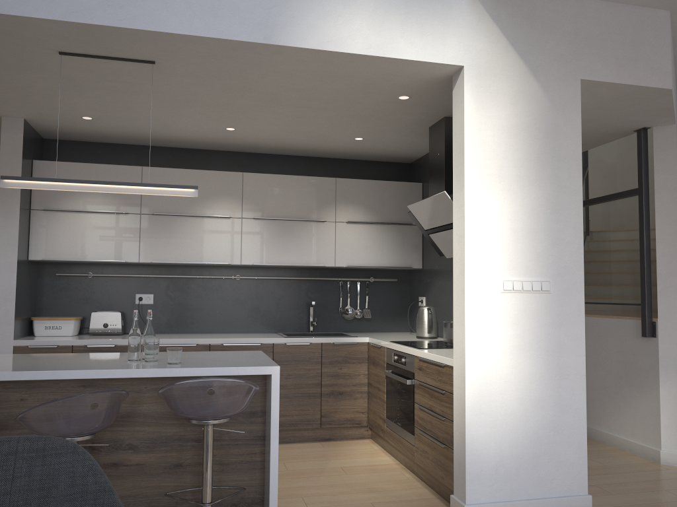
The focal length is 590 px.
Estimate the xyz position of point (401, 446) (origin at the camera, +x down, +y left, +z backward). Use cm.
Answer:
(135, -44, -409)

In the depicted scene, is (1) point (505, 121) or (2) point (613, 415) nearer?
(1) point (505, 121)

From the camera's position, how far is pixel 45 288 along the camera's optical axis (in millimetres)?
4894

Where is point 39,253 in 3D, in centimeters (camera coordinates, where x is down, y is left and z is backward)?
(0, 235, -461)

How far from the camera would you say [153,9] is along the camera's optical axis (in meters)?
2.89

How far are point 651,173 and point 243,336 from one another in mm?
6806

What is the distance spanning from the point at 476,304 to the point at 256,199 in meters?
2.46

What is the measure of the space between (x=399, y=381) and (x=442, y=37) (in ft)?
7.57

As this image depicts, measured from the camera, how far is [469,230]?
323 centimetres

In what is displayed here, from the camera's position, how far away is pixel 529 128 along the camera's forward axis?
3.36 metres

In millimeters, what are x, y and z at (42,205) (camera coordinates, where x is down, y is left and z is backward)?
(-379, 2338, -4633)

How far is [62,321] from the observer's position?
4.67 meters

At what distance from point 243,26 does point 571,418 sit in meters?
2.78

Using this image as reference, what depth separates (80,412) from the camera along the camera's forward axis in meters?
2.50

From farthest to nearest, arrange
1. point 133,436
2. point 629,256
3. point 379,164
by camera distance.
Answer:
1. point 379,164
2. point 629,256
3. point 133,436

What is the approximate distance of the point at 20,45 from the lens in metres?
3.07

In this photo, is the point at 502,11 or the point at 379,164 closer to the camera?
the point at 502,11

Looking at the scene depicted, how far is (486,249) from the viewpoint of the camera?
10.7 ft

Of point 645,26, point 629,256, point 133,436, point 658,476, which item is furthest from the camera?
point 629,256

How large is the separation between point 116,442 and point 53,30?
81.4 inches

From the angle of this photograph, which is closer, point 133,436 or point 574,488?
point 133,436

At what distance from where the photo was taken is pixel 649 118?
166 inches

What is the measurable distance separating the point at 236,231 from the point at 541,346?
8.94ft
